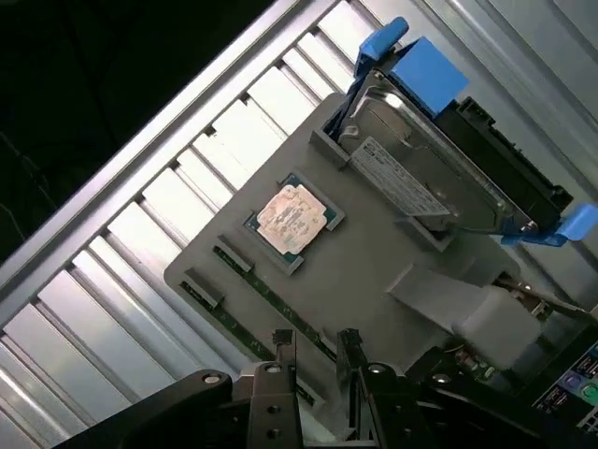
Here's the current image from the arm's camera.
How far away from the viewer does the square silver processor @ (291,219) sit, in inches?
Around 11.1 in
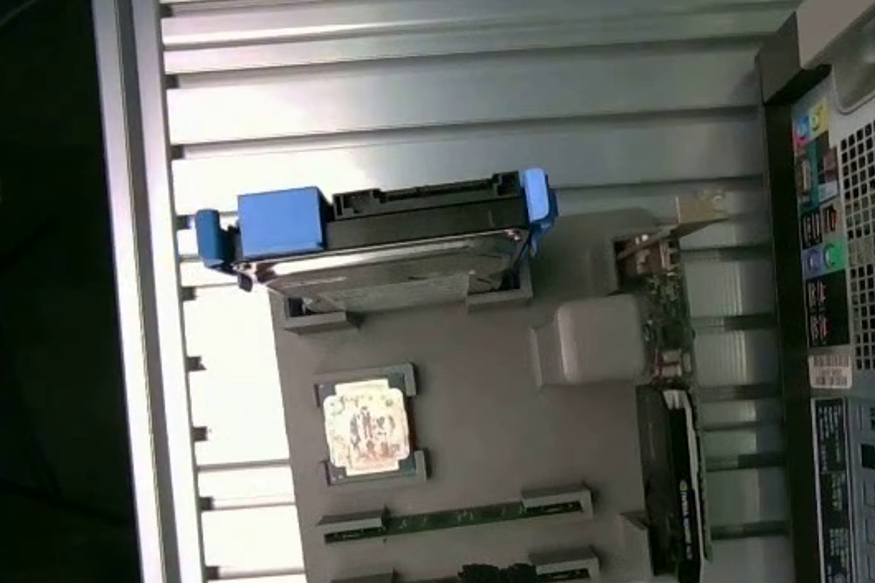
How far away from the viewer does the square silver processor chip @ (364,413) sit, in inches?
Around 13.6 in
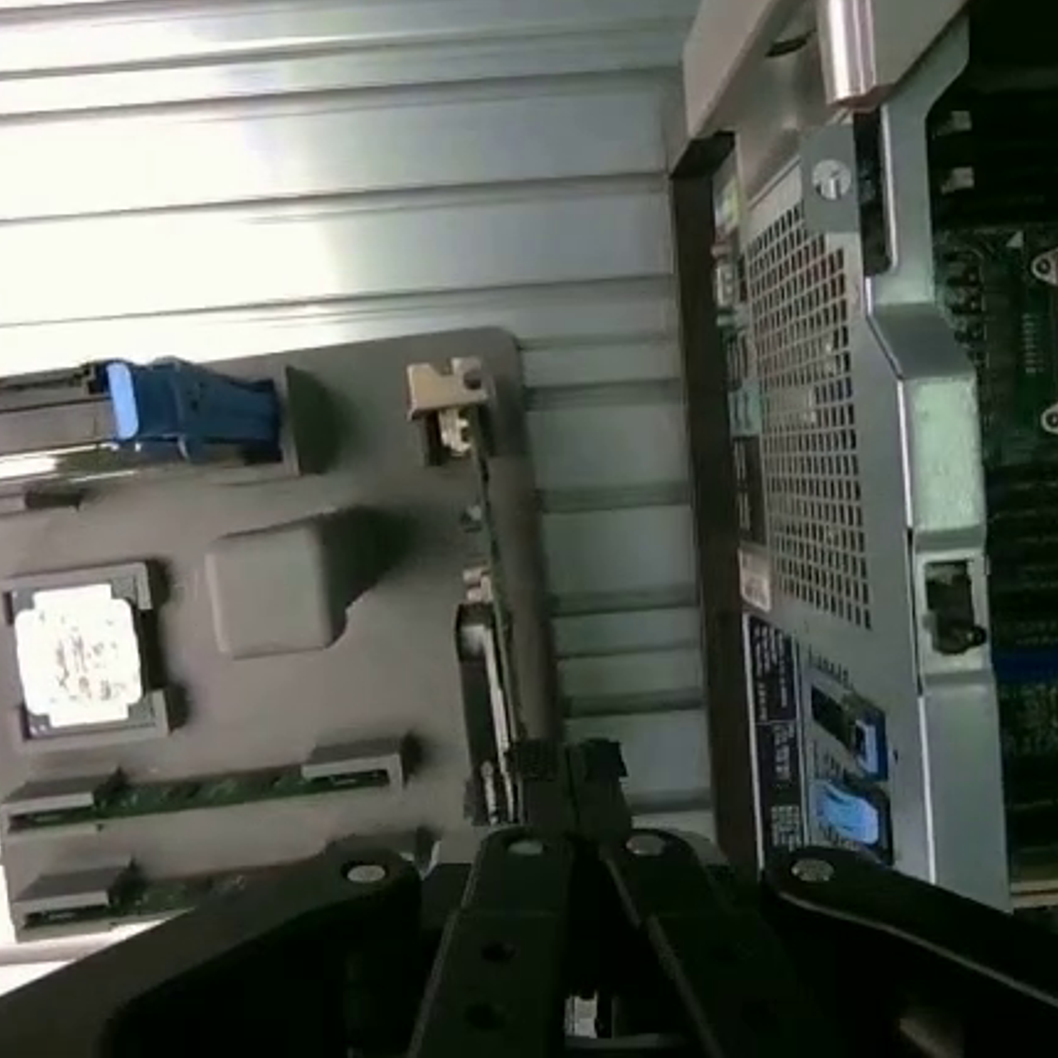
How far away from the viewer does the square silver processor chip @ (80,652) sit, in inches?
Around 13.8 in
